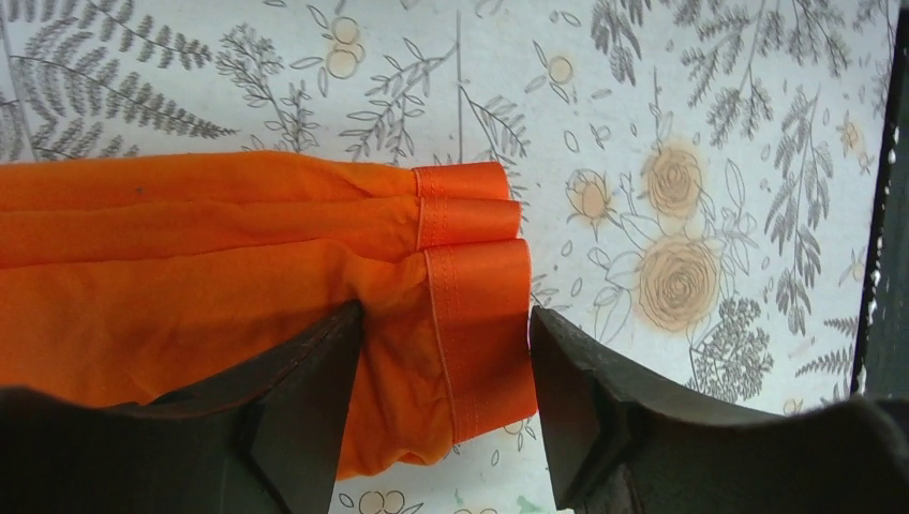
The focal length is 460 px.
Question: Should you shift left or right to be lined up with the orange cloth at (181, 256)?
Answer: Looks like left.

